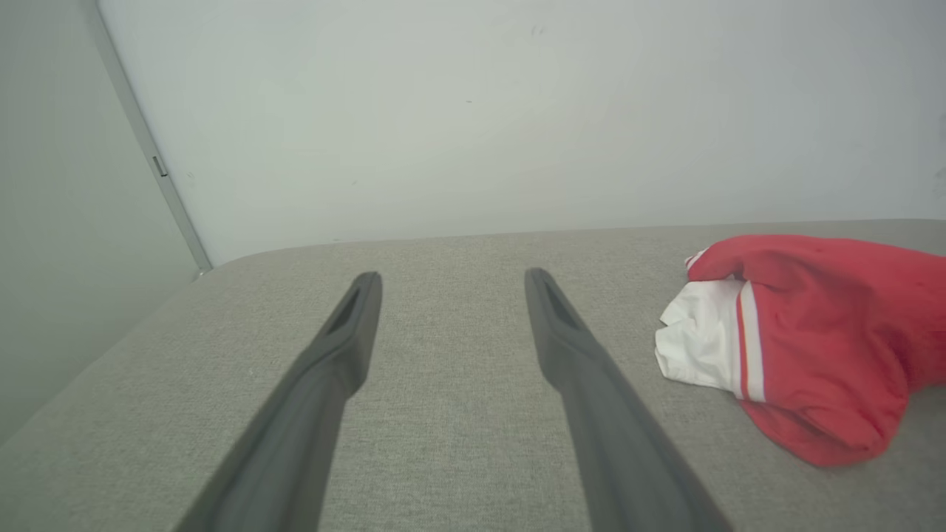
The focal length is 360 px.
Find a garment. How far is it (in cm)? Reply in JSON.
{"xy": [802, 318], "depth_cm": 21.4}
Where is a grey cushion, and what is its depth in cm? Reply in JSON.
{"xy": [454, 455], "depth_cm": 21.3}
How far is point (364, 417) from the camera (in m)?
0.239
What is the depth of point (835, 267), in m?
0.203
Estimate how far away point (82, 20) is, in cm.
47.9
